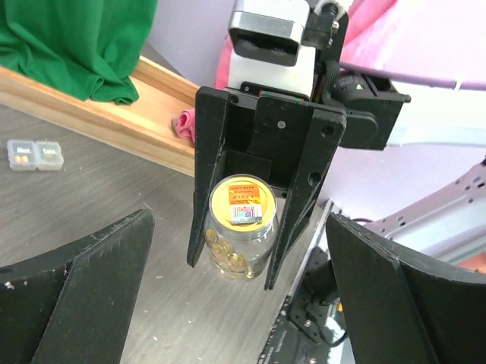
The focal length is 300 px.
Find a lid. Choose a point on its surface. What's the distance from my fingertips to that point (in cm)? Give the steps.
Where the fingertips would meet: at (238, 217), depth ≈ 14.9 cm
Lid: at (240, 191), depth ≈ 17.9 cm
Ahead = object depth - fingertip depth = 17.9 - 14.9 = 3.0 cm
Right of the fingertips ≈ 0.0 cm
Down from the fingertips ≈ -1.2 cm
Total distance = sqrt(ahead^2 + right^2 + down^2) = sqrt(3.0^2 + 0.0^2 + (-1.2)^2) = 3.2 cm
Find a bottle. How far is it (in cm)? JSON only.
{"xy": [241, 223], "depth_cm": 16.8}
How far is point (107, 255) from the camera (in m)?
0.098
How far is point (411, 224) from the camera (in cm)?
41.2
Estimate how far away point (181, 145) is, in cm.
51.4
